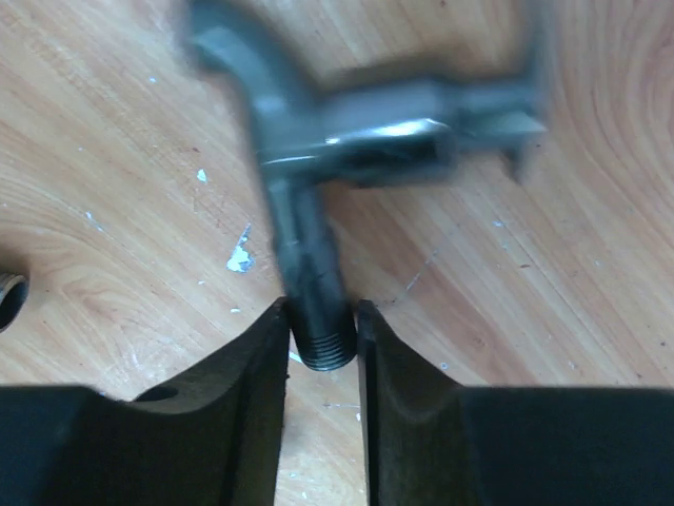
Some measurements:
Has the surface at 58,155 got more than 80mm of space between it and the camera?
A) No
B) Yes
B) Yes
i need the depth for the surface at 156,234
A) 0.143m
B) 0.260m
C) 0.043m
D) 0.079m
A) 0.143m
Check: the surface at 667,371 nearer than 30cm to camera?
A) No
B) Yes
B) Yes
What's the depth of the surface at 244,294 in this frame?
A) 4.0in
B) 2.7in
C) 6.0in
C) 6.0in
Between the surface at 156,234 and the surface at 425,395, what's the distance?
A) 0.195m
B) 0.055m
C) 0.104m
C) 0.104m
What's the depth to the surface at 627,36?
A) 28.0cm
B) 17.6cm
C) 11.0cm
C) 11.0cm
